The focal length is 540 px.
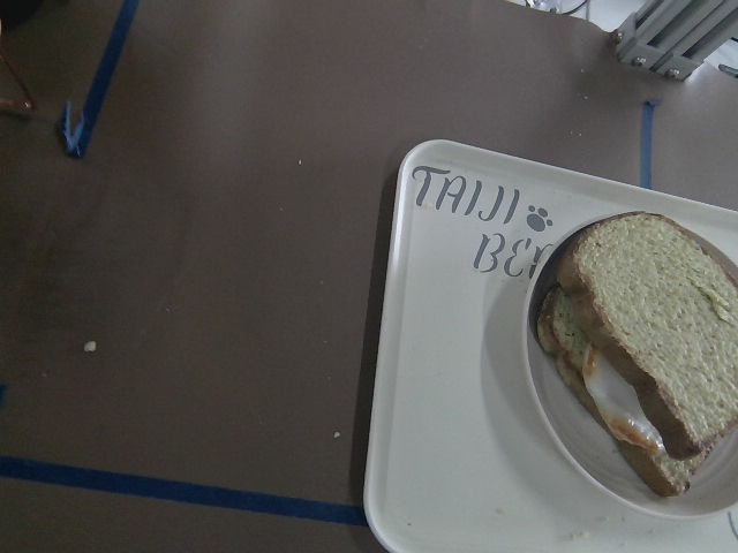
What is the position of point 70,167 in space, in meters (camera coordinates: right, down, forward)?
(-0.178, -0.067, 0.319)

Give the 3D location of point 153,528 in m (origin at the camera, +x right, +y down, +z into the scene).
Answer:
(-0.112, 0.130, 0.279)

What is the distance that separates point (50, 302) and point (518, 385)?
282 millimetres

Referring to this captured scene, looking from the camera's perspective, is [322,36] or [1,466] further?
[322,36]

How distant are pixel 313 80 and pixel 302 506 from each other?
276mm

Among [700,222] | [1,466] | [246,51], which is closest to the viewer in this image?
[1,466]

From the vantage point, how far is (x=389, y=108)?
1.252ft

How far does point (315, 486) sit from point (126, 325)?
0.140 metres

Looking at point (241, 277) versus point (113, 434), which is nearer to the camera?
point (113, 434)

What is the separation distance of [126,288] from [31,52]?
167 mm

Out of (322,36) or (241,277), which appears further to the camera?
(322,36)

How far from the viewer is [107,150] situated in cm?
32.7

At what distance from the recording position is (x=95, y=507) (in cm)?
27.5

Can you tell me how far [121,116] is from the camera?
0.335 meters

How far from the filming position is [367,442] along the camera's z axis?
0.314m

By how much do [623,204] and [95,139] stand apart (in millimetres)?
367

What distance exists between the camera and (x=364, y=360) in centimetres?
32.7

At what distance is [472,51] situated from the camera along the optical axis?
0.414 m

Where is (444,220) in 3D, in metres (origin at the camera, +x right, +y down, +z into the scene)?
(0.051, -0.040, 0.364)

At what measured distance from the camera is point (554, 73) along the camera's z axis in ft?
1.396

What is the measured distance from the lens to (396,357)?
0.330 meters

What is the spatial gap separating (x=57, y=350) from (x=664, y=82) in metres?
0.493

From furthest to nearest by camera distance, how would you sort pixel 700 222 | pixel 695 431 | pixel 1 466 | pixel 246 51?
pixel 700 222 > pixel 246 51 > pixel 695 431 > pixel 1 466
